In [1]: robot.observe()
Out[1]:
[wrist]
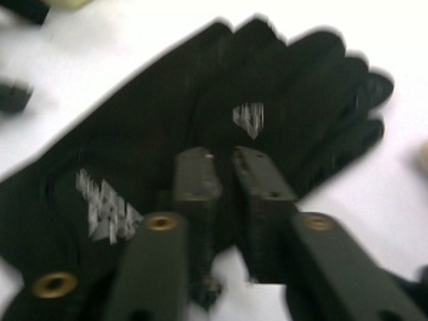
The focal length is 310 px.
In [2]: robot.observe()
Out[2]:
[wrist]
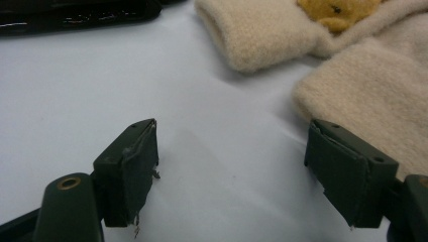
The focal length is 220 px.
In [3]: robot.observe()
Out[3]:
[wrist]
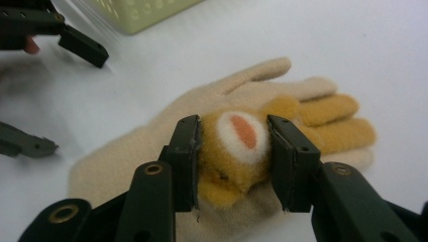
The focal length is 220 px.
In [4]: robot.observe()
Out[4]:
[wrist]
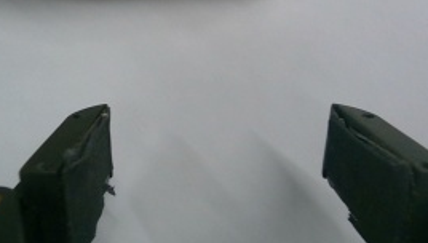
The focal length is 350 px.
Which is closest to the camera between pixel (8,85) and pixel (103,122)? pixel (103,122)
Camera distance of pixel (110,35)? 0.147 m
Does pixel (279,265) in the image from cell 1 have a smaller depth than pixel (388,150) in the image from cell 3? yes
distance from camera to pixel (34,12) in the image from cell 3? 0.170 m
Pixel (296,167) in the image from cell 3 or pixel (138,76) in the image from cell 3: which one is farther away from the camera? pixel (138,76) in the image from cell 3
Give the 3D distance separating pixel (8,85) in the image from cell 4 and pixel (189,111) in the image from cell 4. 0.073 m
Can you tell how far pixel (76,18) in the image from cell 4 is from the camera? 0.150 m
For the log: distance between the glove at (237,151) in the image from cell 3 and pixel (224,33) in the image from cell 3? 0.183 m
